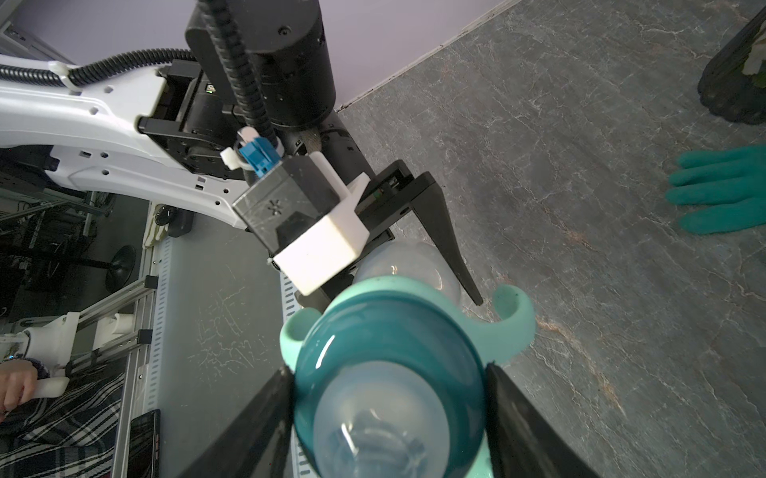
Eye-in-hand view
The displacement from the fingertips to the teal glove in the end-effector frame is 0.347 meters right, 0.000 meters up and 0.224 meters forward.
